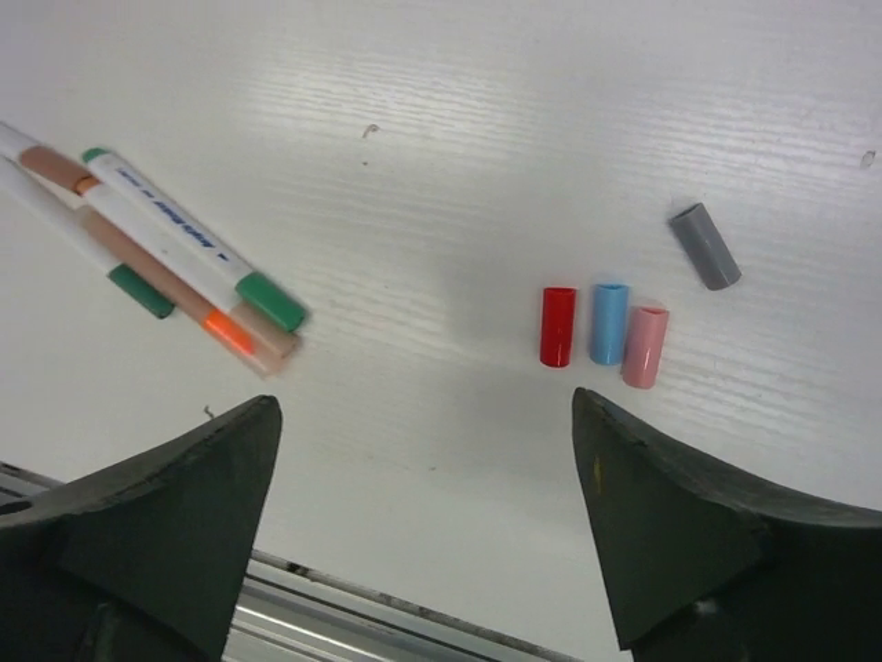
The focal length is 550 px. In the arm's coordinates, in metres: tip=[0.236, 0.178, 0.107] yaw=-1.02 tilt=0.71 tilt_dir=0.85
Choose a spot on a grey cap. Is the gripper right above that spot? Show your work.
Grey cap: pixel (699, 237)
Spot straight below the gripper: (479, 341)
Offset right in the image ≈ 0.081 m
Offset up in the image ≈ 0.043 m
Image right, in the arm's axes = (cos(yaw), sin(yaw)) = (cos(-1.02), sin(-1.02)) = (0.523, -0.852)
Image up, in the arm's axes = (-sin(yaw), cos(yaw)) = (0.852, 0.523)
Move = offset right × image right + offset up × image up = 0.081 × (0.523, -0.852) + 0.043 × (0.852, 0.523) = (0.079, -0.047) m
Goal = tip + move = (0.236, 0.178) + (0.079, -0.047) = (0.315, 0.131) m
Distance to move = √(0.079² + (-0.047)²) = 0.092 m
Lined up (within 0.02 m)? 0.092 ≥ 0.02, so no
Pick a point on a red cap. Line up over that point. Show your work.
Red cap: pixel (558, 299)
Spot straight below the gripper: (479, 341)
Offset right in the image ≈ 0.032 m
Offset up in the image ≈ 0.020 m
Image right, in the arm's axes = (cos(yaw), sin(yaw)) = (cos(-1.02), sin(-1.02)) = (0.523, -0.852)
Image up, in the arm's axes = (-sin(yaw), cos(yaw)) = (0.852, 0.523)
Move = offset right × image right + offset up × image up = 0.032 × (0.523, -0.852) + 0.020 × (0.852, 0.523) = (0.034, -0.017) m
Goal = tip + move = (0.236, 0.178) + (0.034, -0.017) = (0.270, 0.161) m
Distance to move = √(0.034² + (-0.017)²) = 0.038 m
Lined up already (within 0.02 m)? 0.038 ≥ 0.02, so no
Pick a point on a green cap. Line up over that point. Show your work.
Green cap: pixel (255, 288)
Spot straight below the gripper: (479, 341)
Offset right in the image ≈ -0.098 m
Offset up in the image ≈ 0.022 m
Image right, in the arm's axes = (cos(yaw), sin(yaw)) = (cos(-1.02), sin(-1.02)) = (0.523, -0.852)
Image up, in the arm's axes = (-sin(yaw), cos(yaw)) = (0.852, 0.523)
Move = offset right × image right + offset up × image up = -0.098 × (0.523, -0.852) + 0.022 × (0.852, 0.523) = (-0.033, 0.095) m
Goal = tip + move = (0.236, 0.178) + (-0.033, 0.095) = (0.203, 0.273) m
Distance to move = √((-0.033)² + 0.095²) = 0.101 m
Lined up already (within 0.02 m)? 0.101 ≥ 0.02, so no
